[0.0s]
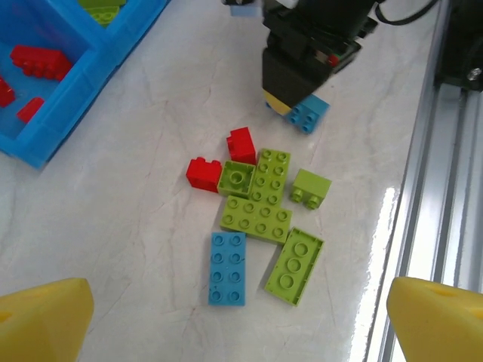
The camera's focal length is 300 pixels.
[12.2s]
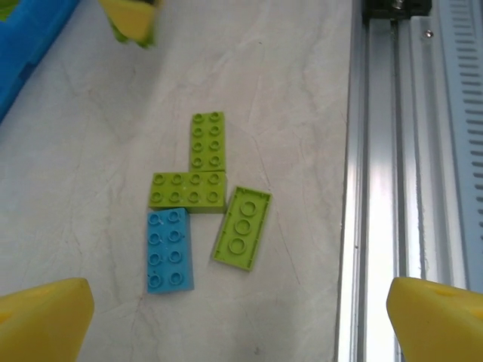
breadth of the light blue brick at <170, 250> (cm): 3.4
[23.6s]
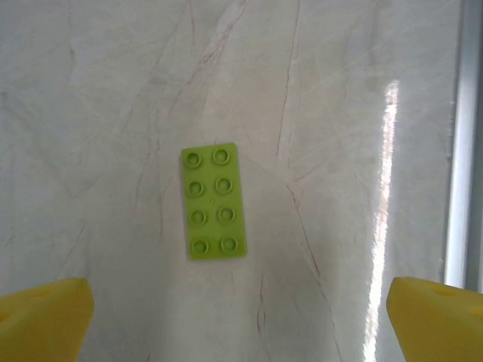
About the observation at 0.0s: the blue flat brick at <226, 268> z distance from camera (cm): 26.3
